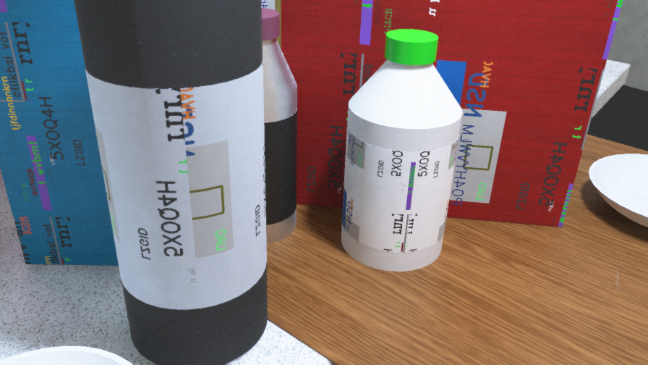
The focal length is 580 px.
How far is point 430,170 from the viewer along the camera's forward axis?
1.125ft

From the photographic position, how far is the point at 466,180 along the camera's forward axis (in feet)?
1.371

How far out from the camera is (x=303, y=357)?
1.013 ft

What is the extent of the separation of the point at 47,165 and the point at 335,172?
0.628 ft

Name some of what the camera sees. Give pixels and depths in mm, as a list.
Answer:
- bottle (400, 158): 336 mm

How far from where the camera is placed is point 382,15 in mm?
370

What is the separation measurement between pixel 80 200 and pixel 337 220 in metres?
0.175

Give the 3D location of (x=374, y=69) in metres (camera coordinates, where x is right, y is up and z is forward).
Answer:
(0.034, 0.075, 0.387)

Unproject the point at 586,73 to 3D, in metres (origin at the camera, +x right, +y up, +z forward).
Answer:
(0.168, 0.070, 0.372)

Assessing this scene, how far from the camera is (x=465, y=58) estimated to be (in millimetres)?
377

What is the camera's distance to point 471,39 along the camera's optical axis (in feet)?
1.216

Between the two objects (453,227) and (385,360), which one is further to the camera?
(453,227)

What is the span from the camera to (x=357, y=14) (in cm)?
37.2

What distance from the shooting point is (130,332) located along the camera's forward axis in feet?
1.023

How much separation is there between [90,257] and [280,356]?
144 mm

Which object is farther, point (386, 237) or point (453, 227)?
point (453, 227)

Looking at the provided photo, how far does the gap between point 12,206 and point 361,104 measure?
0.217 metres

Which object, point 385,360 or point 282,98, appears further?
point 282,98
